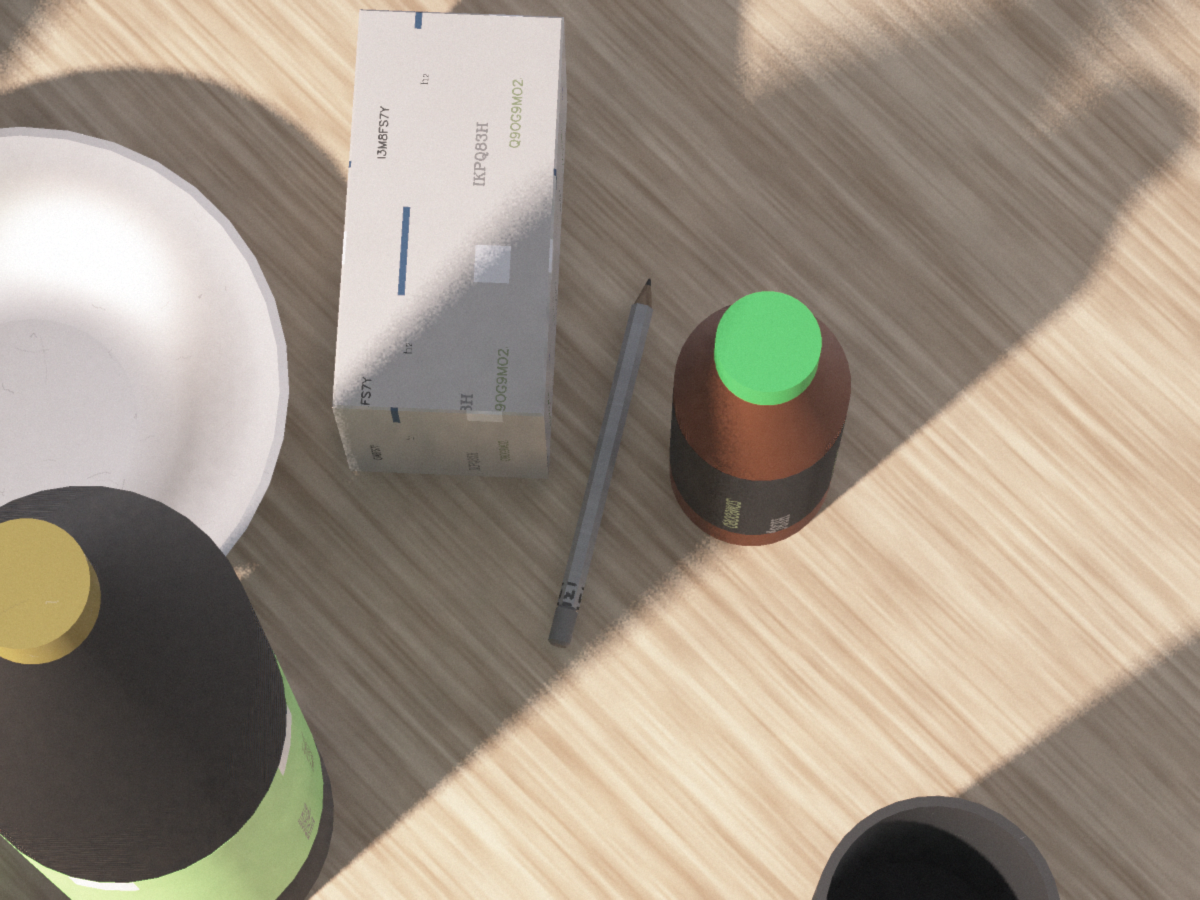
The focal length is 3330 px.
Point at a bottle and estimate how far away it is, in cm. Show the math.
Pixel: (757, 419)
Edge pixels: (672, 401), (841, 435)
Apparent size = √((841 - 672)² + (435 - 401)²) = 172 px
Actual size ≈ 5.0 cm
Distance = focal length × actual size / apparent size = 3330 × 5.0 / 172 = 96.8 cm
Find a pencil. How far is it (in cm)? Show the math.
Pixel: (601, 470)
Edge pixels: (558, 646), (649, 279)
Apparent size = √((649 - 558)² + (646 - 279)²) = 378 px
Actual size ≈ 12.6 cm
Distance = focal length × actual size / apparent size = 3330 × 12.6 / 378 = 111.0 cm
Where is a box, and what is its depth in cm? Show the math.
Pixel: (452, 244)
Edge pixels: (439, 473), (461, 13)
Apparent size = √((461 - 439)² + (473 - 13)²) = 461 px
Actual size ≈ 14.5 cm
Distance = focal length × actual size / apparent size = 3330 × 14.5 / 461 = 104.7 cm
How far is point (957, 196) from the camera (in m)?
1.097
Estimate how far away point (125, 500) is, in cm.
82.1
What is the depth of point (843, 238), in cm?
109.3
